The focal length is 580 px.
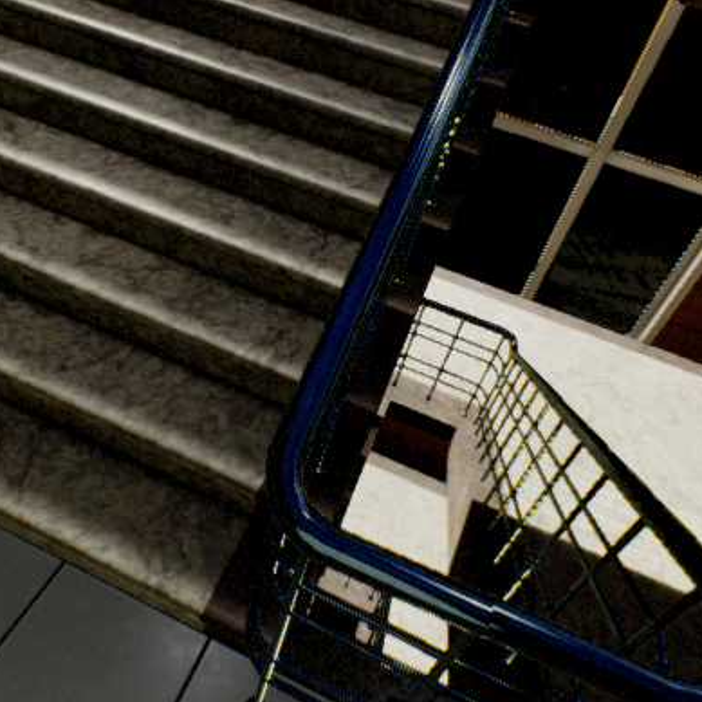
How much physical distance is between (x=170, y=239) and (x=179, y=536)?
3.29 ft

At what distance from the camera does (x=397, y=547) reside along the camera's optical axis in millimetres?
7971

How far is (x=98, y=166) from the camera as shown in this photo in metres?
2.12

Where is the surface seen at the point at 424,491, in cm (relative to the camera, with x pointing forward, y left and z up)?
(867, -106, -198)

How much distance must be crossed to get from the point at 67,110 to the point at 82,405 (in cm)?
124

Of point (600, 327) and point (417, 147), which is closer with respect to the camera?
point (417, 147)

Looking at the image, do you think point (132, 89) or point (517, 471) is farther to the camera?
point (517, 471)

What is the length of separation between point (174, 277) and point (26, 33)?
1.42 m

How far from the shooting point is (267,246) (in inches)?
78.1

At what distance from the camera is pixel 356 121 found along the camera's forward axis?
83.2 inches

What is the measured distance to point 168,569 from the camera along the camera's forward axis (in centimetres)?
169

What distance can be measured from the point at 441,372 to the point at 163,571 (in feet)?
11.2

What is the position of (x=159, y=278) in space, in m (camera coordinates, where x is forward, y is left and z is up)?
(2.01, 0.68, 0.26)

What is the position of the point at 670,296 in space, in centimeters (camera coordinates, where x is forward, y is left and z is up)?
(593, -324, 58)

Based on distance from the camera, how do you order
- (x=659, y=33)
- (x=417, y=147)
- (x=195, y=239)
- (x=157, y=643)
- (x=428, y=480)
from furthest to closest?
(x=428, y=480)
(x=659, y=33)
(x=195, y=239)
(x=157, y=643)
(x=417, y=147)

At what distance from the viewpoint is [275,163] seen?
2064 mm

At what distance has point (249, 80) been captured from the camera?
215cm

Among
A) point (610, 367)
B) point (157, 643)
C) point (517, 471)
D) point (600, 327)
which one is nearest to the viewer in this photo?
point (157, 643)

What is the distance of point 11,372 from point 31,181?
0.78 metres

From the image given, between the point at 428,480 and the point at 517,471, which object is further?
the point at 428,480

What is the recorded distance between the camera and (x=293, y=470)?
3.32ft

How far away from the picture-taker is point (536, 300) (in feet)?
21.7

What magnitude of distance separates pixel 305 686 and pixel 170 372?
1012mm
